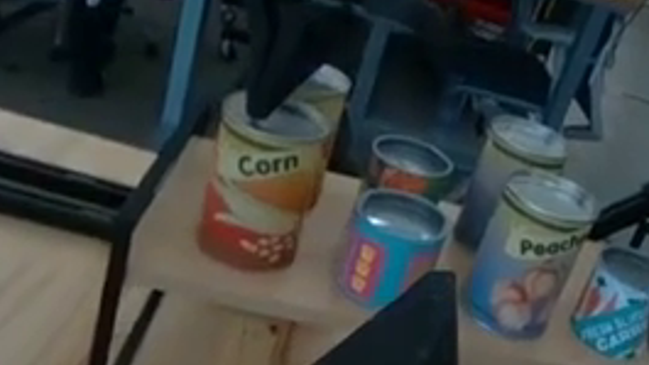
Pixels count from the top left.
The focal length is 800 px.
The camera sees point (544, 248) at a depth of 0.5 metres.
Between the corn can at (253, 192) and point (407, 79), the lens is nearest to the corn can at (253, 192).
Of the two, point (513, 84) and point (635, 307), the one nearest the camera is point (635, 307).
The difference in camera distance, point (133, 62) minus point (86, 282), is 2.6 metres.
Measured from the camera, point (192, 91) is 3.0 metres away.
Straight-line distance, point (86, 282) to point (635, 307): 0.5 metres.
Between the corn can at (253, 192) and point (544, 248), the distance is 0.2 metres.
